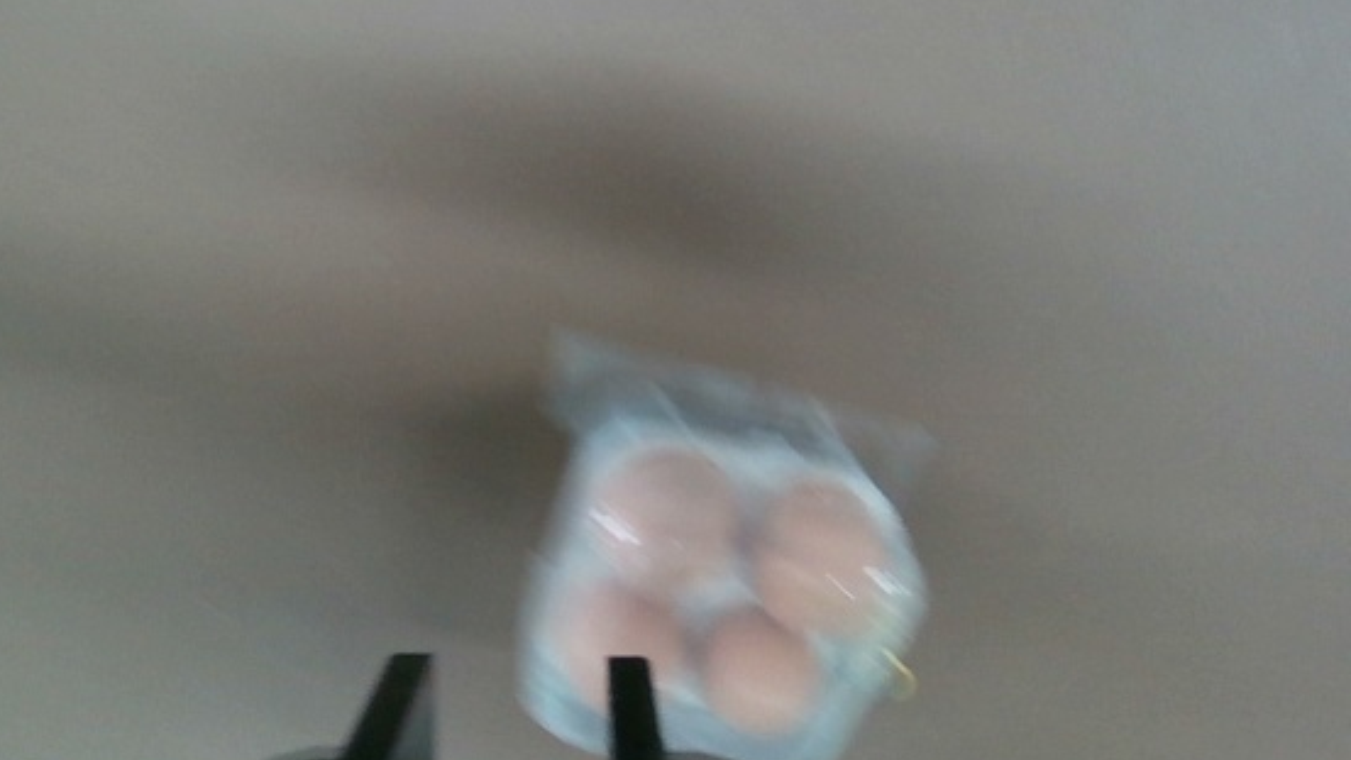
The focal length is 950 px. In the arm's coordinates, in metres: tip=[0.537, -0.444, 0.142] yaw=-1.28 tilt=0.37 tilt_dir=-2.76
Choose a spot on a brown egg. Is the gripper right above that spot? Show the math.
Brown egg: at (761, 673)
Where the gripper would land: (525, 343)
Error right in the image ≈ 0.069 m
Error up in the image ≈ -0.090 m
Image right, in the arm's axes = (cos(yaw), sin(yaw)) = (cos(-1.28), sin(-1.28)) = (0.287, -0.958)
Image up, in the arm's axes = (-sin(yaw), cos(yaw)) = (0.958, 0.287)
Move = error right × image right + error up × image up = 0.069 × (0.287, -0.958) + (-0.090) × (0.958, 0.287) = (-0.066, -0.092) m
Target = tip + move = (0.537, -0.444) + (-0.066, -0.092) = (0.471, -0.536) m
Length of the move = √((-0.066)² + (-0.092)²) = 0.113 m
Lined up (within 0.02 m)? 0.113 ≥ 0.02, so no
